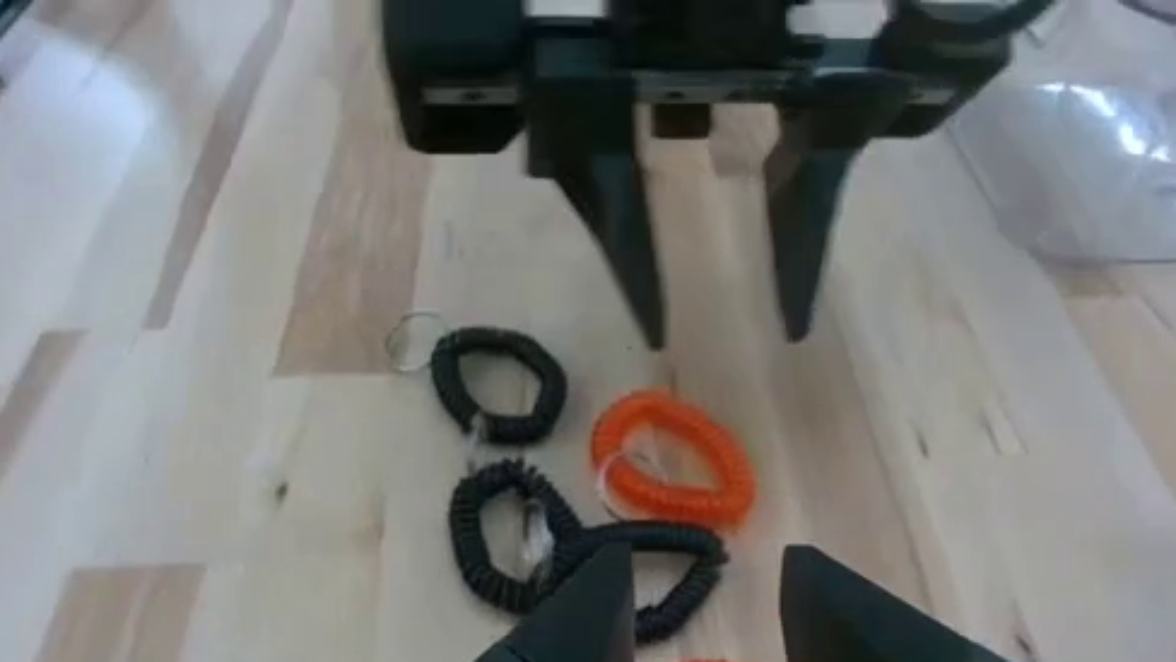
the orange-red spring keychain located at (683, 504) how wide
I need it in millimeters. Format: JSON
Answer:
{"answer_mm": 58}
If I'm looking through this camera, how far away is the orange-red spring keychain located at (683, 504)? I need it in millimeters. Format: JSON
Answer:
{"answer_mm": 243}
